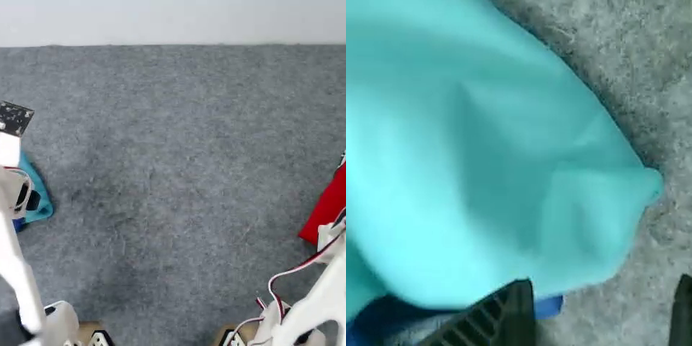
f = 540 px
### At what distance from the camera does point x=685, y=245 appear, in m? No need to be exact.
0.20 m

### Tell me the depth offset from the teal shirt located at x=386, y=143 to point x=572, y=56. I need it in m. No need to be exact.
0.05 m

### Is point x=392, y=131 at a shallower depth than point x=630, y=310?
yes

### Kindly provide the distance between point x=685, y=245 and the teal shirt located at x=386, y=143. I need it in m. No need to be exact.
0.11 m

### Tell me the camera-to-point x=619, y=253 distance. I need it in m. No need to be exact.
0.17 m

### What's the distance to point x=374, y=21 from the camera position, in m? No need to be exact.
0.18 m

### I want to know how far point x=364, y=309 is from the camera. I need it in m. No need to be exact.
0.19 m

